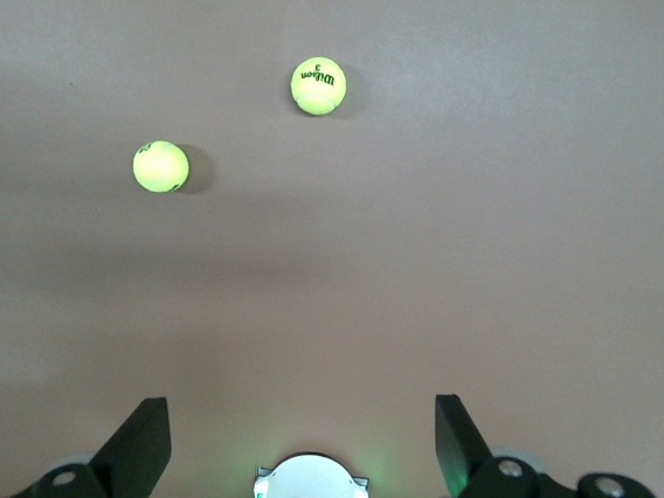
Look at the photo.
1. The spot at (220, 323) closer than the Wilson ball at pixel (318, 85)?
no
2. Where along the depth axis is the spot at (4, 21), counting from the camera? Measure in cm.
Looks like 57.9 cm.
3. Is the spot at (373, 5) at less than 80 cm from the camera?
yes
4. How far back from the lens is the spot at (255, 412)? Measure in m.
About 0.723 m from the camera.
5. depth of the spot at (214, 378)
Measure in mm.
709 mm.
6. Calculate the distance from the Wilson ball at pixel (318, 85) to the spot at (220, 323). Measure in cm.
They're about 37.3 cm apart.
